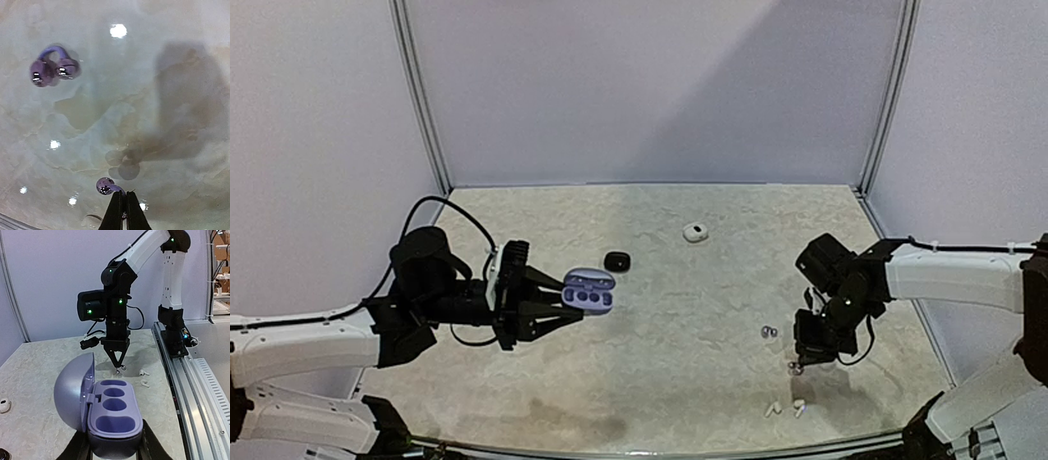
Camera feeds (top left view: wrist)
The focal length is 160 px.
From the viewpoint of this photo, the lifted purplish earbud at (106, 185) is 9.8cm away.
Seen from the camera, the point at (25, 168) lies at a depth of 15.0cm.
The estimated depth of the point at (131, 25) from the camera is 8.4cm.
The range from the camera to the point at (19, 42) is 10.2cm.
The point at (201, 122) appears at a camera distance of 9.5cm.
